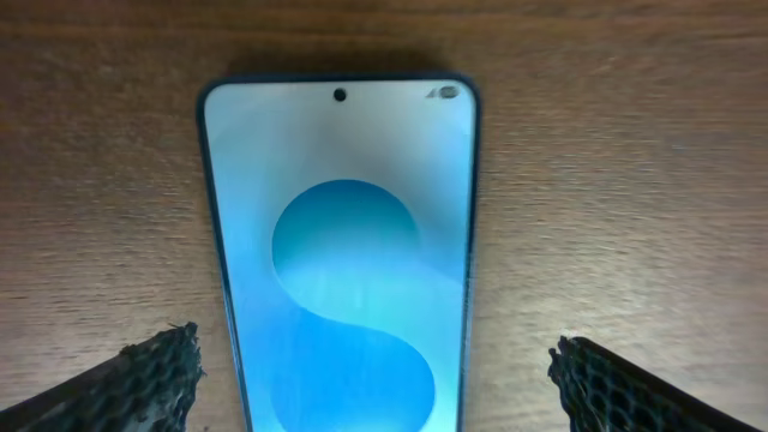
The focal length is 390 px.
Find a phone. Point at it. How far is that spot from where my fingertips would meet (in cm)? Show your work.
Where the fingertips would meet: at (380, 354), depth ≈ 9.5 cm
Phone: at (340, 154), depth ≈ 10.8 cm
Forward = object depth - fingertip depth = 10.8 - 9.5 = 1.3 cm
Right of the fingertips ≈ -1.1 cm
Down from the fingertips ≈ -5.1 cm
Straight-line distance = sqrt(forward^2 + right^2 + down^2) = sqrt(1.3^2 + (-1.1)^2 + (-5.1)^2) = 5.4 cm
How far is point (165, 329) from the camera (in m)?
0.130
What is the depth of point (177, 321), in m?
0.130
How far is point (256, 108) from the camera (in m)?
0.103
